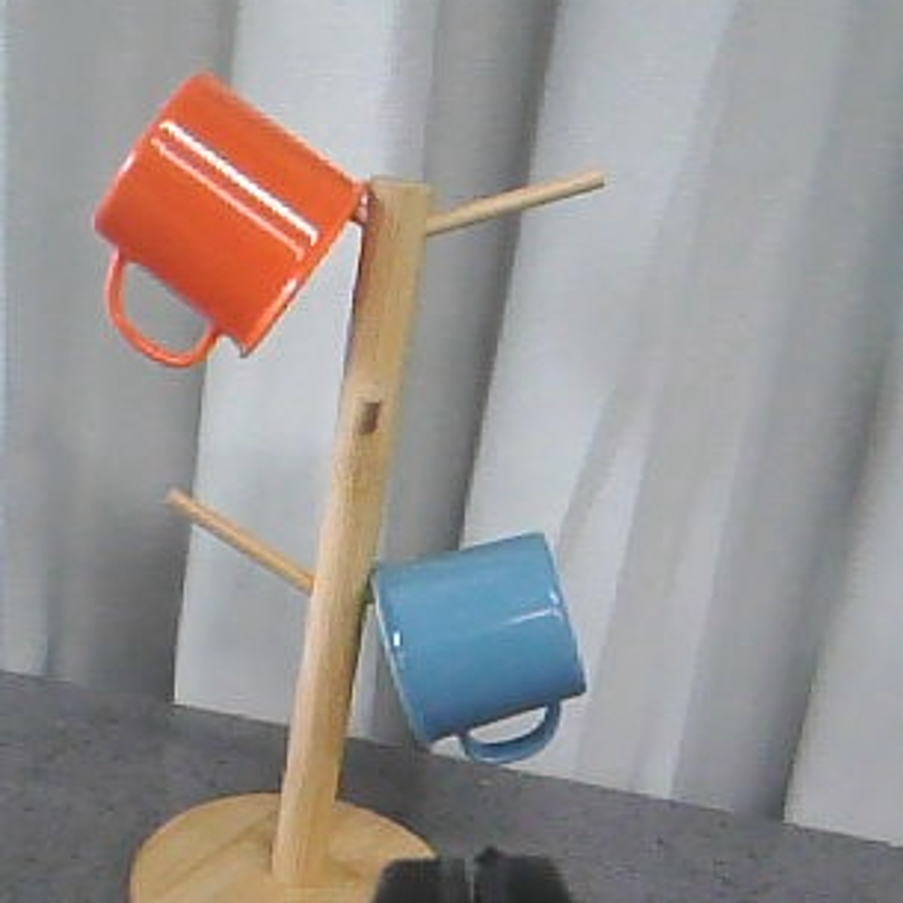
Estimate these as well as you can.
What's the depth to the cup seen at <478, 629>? 53.4 centimeters.
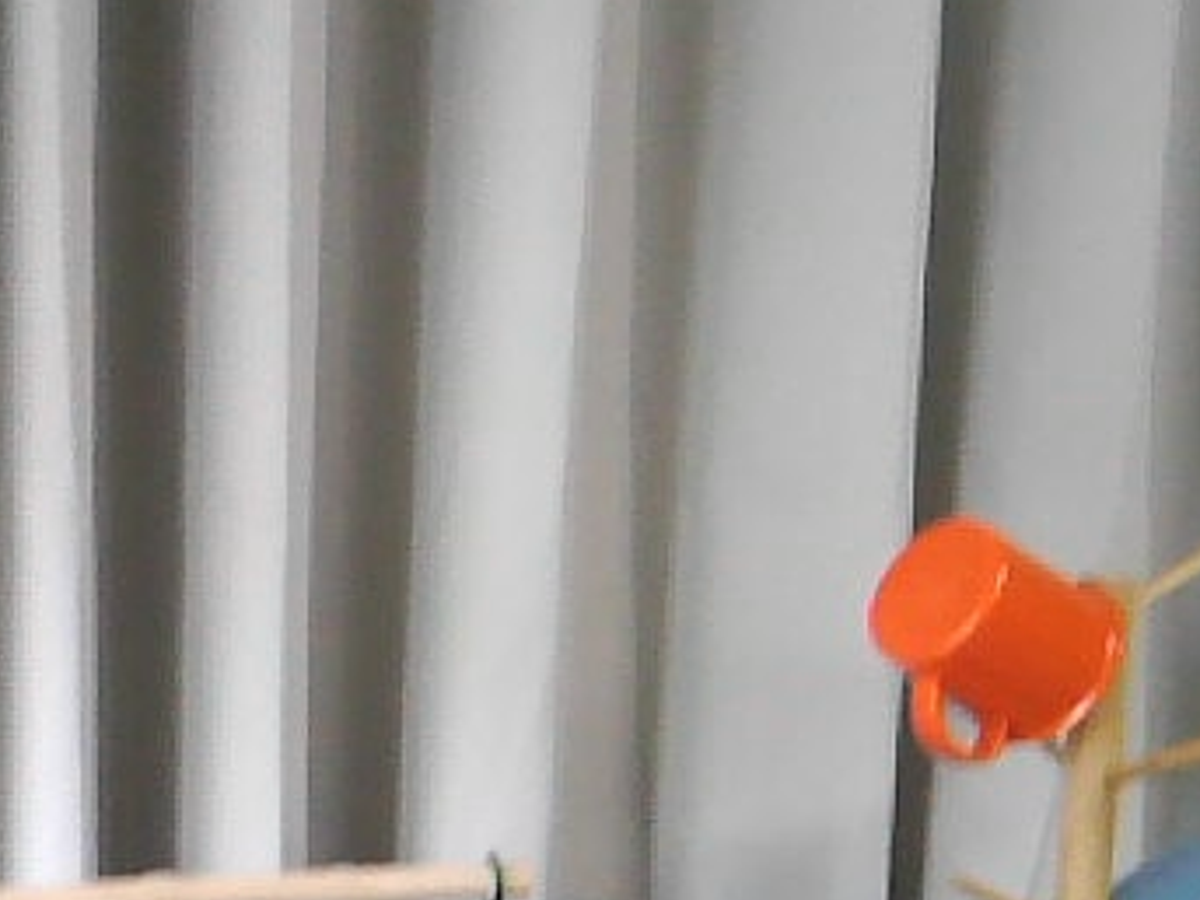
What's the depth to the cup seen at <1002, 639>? 63.3 centimeters.
